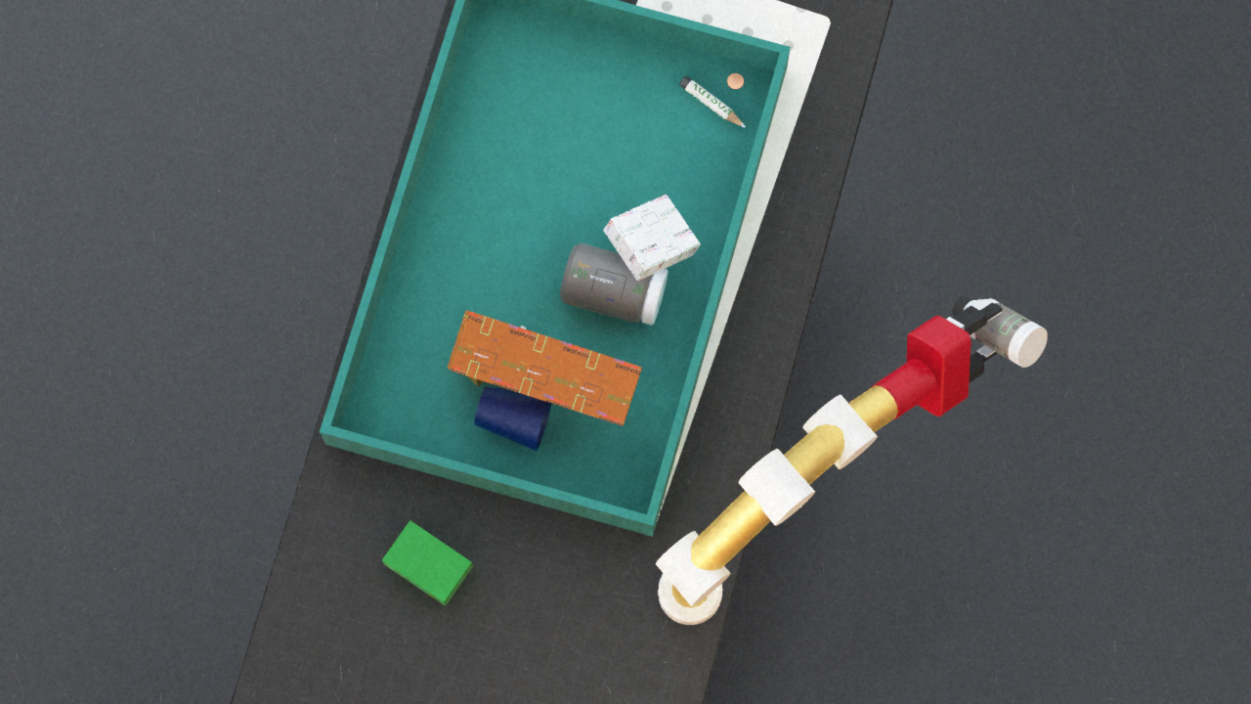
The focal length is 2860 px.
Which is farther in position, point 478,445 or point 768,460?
point 478,445

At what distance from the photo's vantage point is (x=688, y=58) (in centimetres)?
347.3

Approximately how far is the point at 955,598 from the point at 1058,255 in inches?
20.43

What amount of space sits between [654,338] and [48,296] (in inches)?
43.10

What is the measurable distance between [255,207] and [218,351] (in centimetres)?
21.7

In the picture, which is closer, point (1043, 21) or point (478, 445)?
point (478, 445)

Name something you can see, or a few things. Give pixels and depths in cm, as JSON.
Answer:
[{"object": "block", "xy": [427, 563], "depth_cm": 330.4}, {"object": "cup", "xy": [513, 416], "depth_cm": 330.9}]

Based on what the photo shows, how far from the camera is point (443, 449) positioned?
3.363 metres

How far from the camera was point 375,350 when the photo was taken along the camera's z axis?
339.0 cm

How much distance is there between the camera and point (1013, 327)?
10.664ft

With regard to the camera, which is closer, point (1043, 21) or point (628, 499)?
point (628, 499)

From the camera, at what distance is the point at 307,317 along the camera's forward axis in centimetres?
406.3

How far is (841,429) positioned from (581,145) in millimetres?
546

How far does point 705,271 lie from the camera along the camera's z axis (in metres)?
3.411

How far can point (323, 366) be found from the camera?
159.31 inches

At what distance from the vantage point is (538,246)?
134.60 inches

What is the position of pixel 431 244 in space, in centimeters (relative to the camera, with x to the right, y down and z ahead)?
(-23.2, -12.8, 342.0)

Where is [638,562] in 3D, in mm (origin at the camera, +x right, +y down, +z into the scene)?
(15, 246, 3335)
